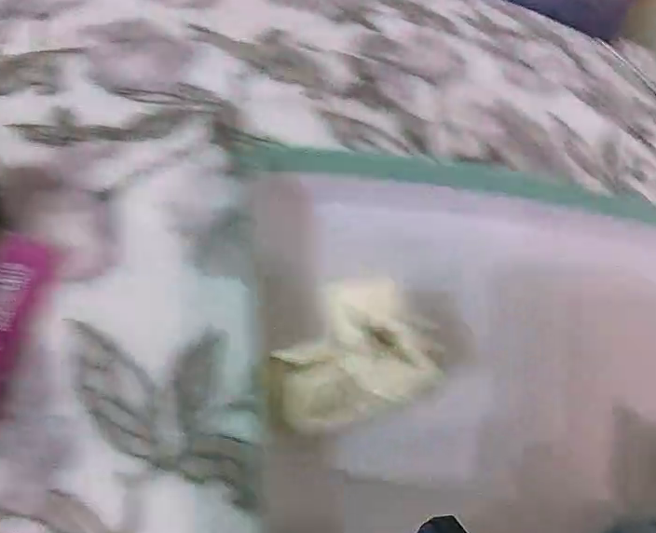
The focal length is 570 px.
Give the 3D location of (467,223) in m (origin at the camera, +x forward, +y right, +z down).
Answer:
(0.260, 0.065, -0.021)

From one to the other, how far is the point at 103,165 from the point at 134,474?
0.427 ft

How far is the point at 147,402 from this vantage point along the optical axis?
18.2 cm

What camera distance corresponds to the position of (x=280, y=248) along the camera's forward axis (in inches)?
8.80

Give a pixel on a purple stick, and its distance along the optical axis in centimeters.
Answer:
(0, 340), 16.8 centimeters

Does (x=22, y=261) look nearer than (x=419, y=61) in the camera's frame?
Yes

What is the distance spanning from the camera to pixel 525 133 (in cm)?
31.4

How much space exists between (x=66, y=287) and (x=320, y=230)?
0.102 meters

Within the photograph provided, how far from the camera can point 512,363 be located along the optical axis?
0.228m

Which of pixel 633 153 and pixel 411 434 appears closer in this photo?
pixel 411 434

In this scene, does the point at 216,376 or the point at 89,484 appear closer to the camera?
the point at 89,484

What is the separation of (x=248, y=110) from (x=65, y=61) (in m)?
0.093

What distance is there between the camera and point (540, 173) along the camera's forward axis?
300 millimetres

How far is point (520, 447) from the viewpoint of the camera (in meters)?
0.210

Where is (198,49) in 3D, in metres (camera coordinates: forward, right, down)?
(0.276, -0.061, -0.113)

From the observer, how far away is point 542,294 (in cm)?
25.3

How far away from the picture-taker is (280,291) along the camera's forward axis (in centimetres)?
21.4

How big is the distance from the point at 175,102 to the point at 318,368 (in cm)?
15.2
